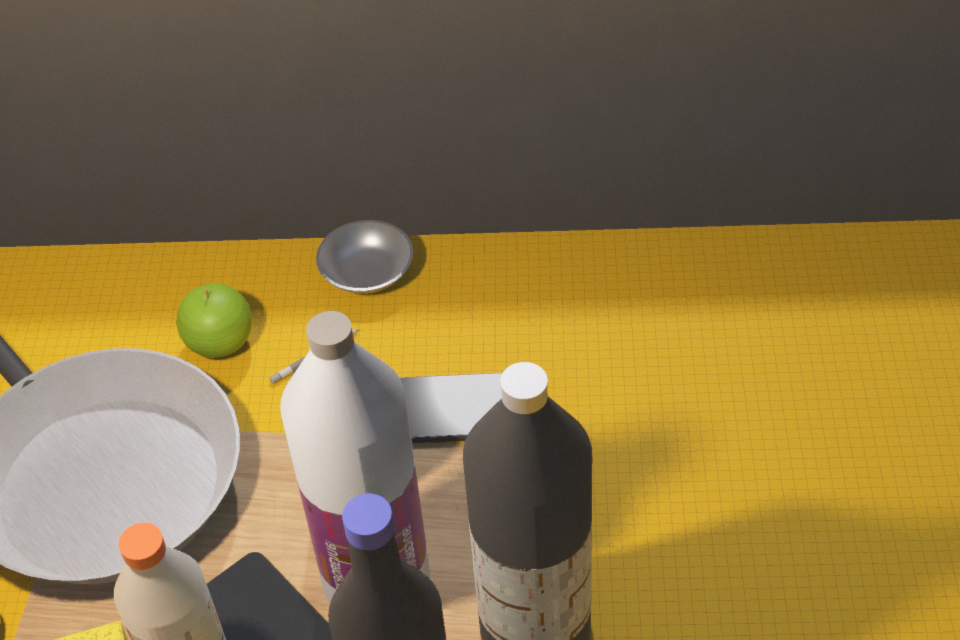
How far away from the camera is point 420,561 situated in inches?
47.46

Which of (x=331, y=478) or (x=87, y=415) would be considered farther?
(x=87, y=415)

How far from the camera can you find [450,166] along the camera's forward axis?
173.6 cm

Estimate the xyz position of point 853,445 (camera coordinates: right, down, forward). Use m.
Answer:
(0.320, 0.108, 1.317)

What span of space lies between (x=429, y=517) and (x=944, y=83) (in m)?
0.76

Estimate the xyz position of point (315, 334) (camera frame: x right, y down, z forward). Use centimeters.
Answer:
(-10.9, 1.0, 101.8)

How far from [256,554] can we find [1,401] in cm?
27.4

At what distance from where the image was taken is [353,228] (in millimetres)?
1491

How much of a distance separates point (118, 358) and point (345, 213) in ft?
1.57

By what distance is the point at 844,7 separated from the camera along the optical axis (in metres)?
1.56

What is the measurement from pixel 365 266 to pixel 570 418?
495 mm

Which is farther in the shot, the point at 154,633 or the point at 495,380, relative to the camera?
the point at 495,380

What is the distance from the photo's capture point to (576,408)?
135.9 cm

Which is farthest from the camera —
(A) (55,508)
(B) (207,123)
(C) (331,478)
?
(B) (207,123)

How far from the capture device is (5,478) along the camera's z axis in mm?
1335

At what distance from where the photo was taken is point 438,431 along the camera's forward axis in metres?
1.34

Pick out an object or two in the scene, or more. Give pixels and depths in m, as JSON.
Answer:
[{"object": "bottle", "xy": [530, 514], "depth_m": 1.020}]

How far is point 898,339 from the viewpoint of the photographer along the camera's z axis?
1392 mm
